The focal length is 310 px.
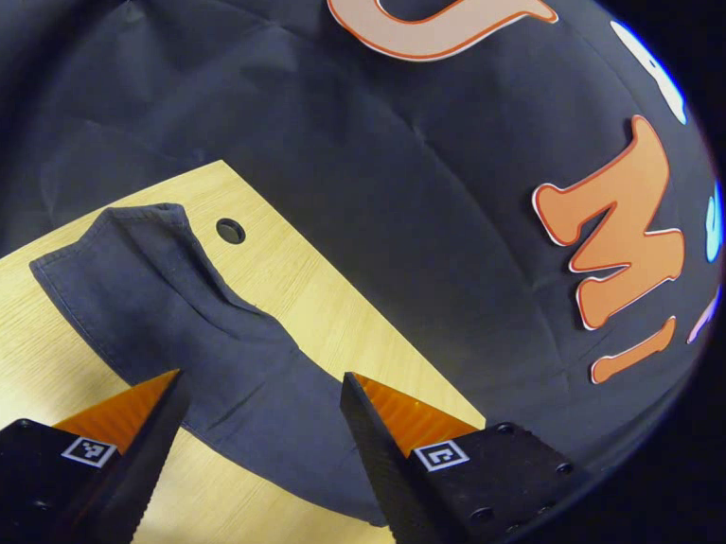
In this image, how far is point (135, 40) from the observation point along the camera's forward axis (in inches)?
10.44

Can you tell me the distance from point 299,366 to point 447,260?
1.035 feet

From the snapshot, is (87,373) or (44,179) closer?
(87,373)

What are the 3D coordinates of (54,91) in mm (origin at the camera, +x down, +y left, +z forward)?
(-405, 545, 237)

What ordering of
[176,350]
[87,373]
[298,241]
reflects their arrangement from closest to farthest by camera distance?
[87,373]
[176,350]
[298,241]

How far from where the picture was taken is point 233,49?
336mm

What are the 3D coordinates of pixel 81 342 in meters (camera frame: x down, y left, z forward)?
(0.096, 0.285, 0.208)

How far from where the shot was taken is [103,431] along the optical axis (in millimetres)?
60

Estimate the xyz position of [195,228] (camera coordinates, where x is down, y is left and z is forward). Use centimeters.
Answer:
(-8.0, 26.9, 43.1)

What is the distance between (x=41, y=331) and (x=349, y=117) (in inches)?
20.40

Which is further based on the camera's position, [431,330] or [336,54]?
[431,330]

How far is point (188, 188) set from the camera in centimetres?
46.3

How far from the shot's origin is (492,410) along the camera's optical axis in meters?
0.813

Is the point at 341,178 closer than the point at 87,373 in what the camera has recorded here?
No

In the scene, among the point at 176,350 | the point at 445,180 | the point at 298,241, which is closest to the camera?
the point at 176,350

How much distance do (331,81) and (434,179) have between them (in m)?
0.223

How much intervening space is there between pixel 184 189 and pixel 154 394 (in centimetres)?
48.3

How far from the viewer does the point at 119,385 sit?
0.222 metres

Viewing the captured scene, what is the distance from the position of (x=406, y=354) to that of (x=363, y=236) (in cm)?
34.8

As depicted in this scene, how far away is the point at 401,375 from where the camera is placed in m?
0.650

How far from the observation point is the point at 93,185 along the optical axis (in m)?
0.478

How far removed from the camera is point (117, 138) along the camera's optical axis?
440 mm

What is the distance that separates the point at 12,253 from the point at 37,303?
0.279 feet
